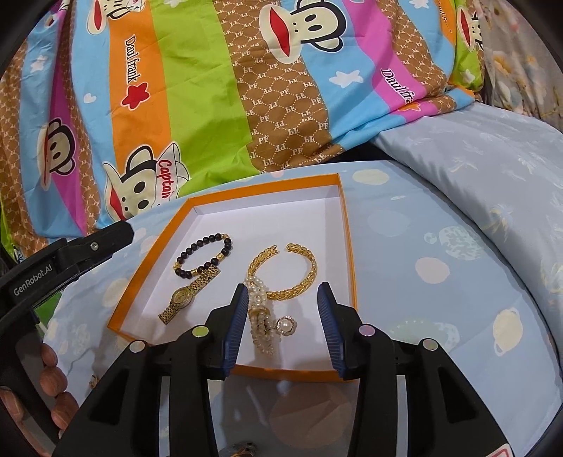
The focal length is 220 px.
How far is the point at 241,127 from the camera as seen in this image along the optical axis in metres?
0.349

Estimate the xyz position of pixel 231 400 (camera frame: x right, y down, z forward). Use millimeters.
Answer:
(-34, 108, 111)

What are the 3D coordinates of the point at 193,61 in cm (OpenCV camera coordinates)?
(-18.3, -35.9, 31.0)

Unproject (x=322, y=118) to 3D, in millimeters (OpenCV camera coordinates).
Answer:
(64, -190, 310)

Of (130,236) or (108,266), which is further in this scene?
(108,266)

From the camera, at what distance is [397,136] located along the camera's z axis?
279 millimetres

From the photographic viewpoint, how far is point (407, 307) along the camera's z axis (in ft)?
0.434

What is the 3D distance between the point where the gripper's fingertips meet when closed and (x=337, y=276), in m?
0.059

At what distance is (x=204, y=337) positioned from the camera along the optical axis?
2.85 inches

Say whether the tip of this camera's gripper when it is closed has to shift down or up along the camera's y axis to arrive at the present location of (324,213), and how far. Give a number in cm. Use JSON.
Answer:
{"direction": "up", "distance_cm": 6.2}

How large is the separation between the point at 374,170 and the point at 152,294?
330 mm

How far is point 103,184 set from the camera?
34.8 centimetres

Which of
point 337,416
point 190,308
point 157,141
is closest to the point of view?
point 337,416

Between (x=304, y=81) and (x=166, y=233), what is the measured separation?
349mm

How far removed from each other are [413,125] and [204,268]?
39.4cm

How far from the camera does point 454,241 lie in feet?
0.522

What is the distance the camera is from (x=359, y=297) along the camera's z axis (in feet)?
0.493

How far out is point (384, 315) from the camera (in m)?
0.134

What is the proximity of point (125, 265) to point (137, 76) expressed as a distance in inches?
15.82

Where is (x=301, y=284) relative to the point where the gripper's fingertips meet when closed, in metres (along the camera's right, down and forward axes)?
(0.013, 0.002, 0.041)

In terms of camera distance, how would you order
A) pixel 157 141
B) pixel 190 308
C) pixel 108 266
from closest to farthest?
pixel 190 308 < pixel 108 266 < pixel 157 141

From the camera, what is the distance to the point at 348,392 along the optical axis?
0.334 feet

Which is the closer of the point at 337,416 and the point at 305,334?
the point at 337,416

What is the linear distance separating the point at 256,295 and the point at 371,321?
0.090 meters

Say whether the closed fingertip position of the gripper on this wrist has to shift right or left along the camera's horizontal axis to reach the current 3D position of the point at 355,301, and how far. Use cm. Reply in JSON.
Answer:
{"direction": "right", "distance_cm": 4.4}

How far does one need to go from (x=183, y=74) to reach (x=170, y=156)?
18.5cm
